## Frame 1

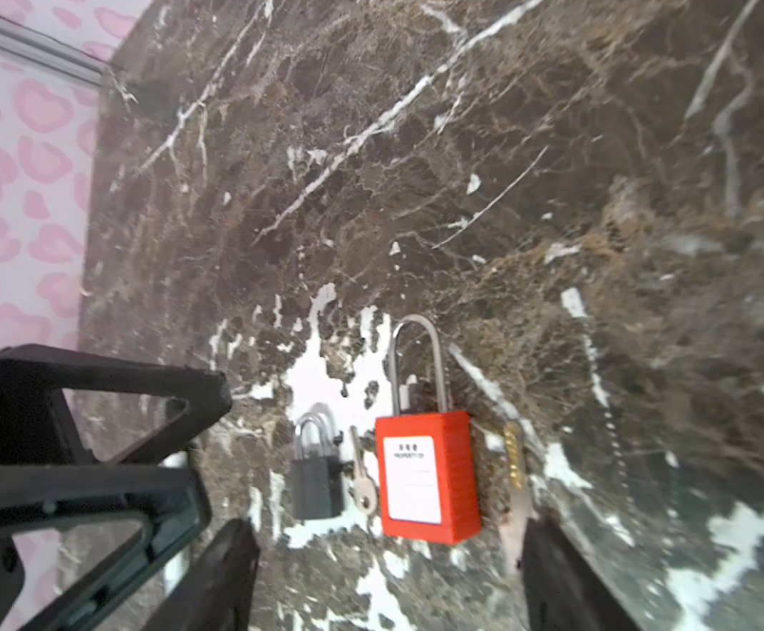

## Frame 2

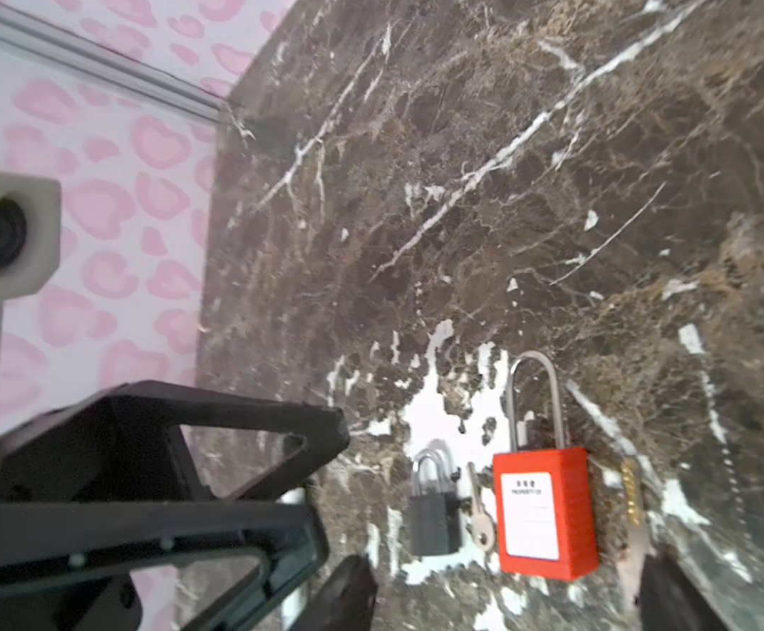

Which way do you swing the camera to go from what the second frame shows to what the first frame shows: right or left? right
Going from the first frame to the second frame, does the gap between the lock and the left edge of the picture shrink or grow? grow
